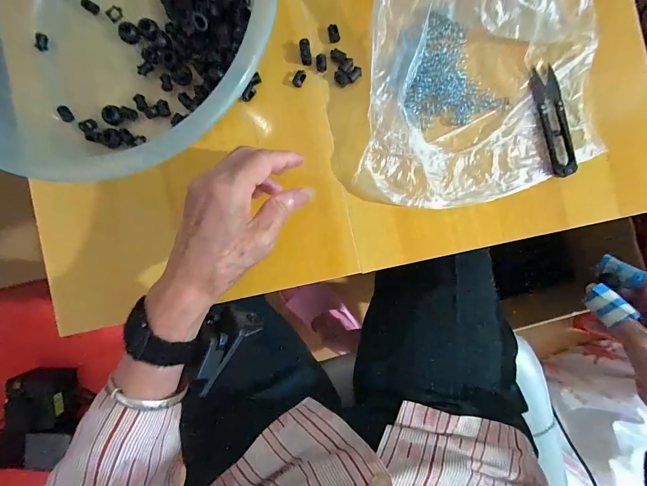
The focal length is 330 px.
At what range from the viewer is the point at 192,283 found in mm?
219

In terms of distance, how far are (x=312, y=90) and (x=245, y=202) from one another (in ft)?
0.498

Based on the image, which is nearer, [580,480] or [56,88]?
[56,88]

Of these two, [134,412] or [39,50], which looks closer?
[134,412]

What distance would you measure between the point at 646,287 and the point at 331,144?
0.340m

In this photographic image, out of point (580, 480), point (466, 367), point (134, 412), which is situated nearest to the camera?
point (134, 412)

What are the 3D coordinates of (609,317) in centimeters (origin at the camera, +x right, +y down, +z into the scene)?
(27.7, 7.2, 31.7)

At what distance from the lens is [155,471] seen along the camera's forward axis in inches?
9.16

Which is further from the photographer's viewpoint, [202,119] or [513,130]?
[513,130]

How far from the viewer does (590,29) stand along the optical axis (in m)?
0.288

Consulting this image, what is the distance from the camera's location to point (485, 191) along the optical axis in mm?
304

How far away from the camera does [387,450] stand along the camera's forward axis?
0.968ft

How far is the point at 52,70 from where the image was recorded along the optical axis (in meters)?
0.317

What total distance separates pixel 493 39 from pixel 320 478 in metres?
0.417

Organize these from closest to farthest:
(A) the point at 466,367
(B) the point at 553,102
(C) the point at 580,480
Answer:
1. (B) the point at 553,102
2. (A) the point at 466,367
3. (C) the point at 580,480

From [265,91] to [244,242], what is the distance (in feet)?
0.546

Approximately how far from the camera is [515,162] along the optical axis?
11.82 inches

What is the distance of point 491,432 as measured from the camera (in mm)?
323

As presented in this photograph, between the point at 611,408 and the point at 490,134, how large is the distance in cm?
69.2

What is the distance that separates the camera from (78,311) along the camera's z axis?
1.039 ft

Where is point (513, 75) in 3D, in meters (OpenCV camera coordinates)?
(0.176, -0.156, 0.304)

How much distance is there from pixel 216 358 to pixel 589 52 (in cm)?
40.7

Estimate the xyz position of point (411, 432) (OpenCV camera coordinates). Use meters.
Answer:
(0.085, 0.183, 0.317)
